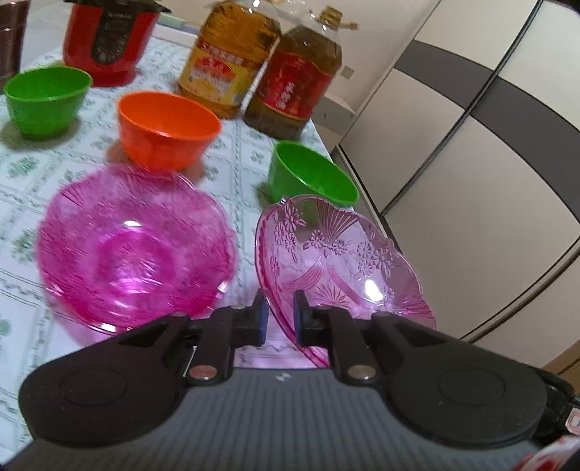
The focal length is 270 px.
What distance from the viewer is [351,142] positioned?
2022 millimetres

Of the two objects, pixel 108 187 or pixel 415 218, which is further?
pixel 415 218

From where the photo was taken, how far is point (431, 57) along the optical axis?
1.34 metres

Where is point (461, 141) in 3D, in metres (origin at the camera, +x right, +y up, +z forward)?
(0.934, 0.465, 1.133)

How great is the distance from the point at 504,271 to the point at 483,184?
0.41 metres

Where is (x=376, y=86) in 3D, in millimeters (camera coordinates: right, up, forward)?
(751, 1156, 1866)

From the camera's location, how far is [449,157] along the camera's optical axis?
1197mm

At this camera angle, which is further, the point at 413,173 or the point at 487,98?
the point at 413,173

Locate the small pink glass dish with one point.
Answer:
(340, 261)

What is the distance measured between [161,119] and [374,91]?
2003 mm

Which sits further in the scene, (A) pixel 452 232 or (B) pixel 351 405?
(A) pixel 452 232

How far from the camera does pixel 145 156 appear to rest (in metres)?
0.29

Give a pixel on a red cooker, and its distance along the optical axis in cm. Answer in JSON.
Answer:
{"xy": [109, 39], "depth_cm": 34.5}

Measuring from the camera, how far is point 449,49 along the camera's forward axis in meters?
1.20

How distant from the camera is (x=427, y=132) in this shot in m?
1.34

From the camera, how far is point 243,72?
507mm

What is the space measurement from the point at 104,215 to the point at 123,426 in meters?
0.26

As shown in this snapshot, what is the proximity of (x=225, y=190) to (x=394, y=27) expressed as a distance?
205.3 centimetres

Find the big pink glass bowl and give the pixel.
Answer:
(133, 249)

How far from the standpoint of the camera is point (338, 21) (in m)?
0.47

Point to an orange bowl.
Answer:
(167, 130)
